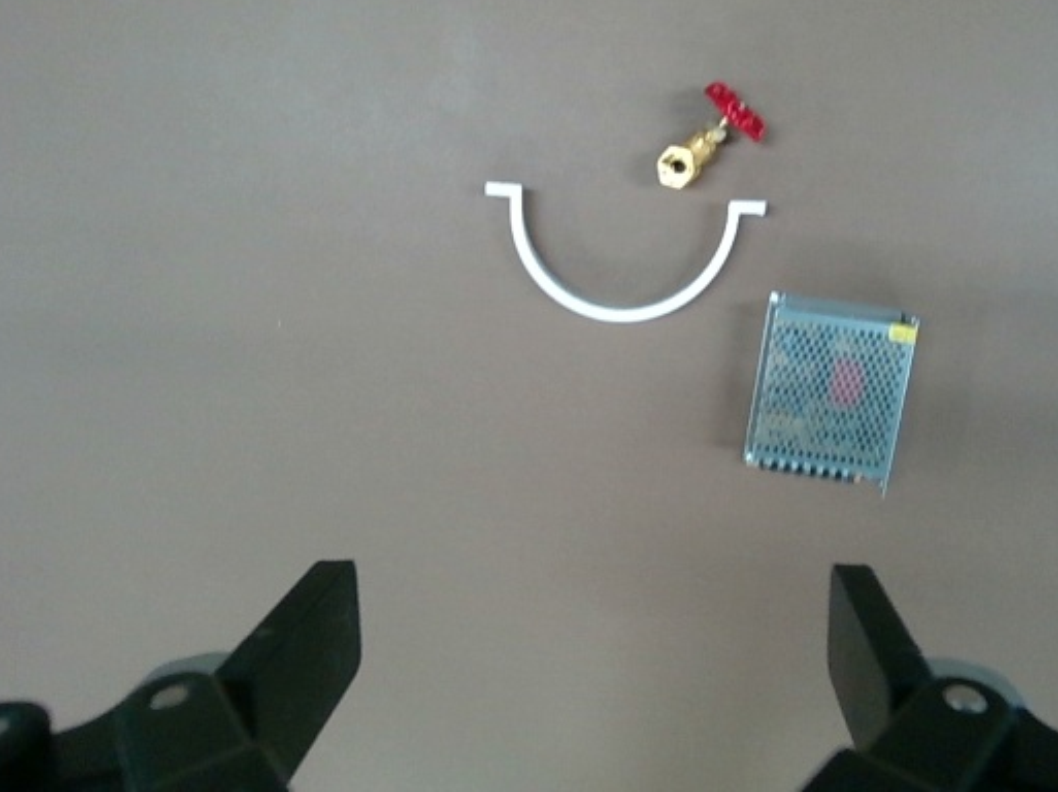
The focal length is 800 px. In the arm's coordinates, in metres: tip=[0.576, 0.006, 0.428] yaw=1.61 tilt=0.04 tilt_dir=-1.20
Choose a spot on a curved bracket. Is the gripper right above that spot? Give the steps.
Curved bracket: at (617, 316)
Where the gripper would land: (655, 329)
Gap right in the picture ≈ -0.027 m
Gap up in the picture ≈ 0.012 m
Picture right, in the arm's axes = (cos(yaw), sin(yaw)) = (cos(1.61), sin(1.61)) = (-0.039, 0.999)
Picture up, in the arm's axes = (-sin(yaw), cos(yaw)) = (-0.999, -0.039)
Move = gap right × picture right + gap up × picture up = -0.027 × (-0.039, 0.999) + 0.012 × (-0.999, -0.039) = (-0.011, -0.027) m
Target = tip + move = (0.576, 0.006) + (-0.011, -0.027) = (0.565, -0.021) m
Distance to move = √((-0.011)² + (-0.027)²) = 0.029 m
Lined up (within 0.02 m)? 0.029 ≥ 0.02, so no
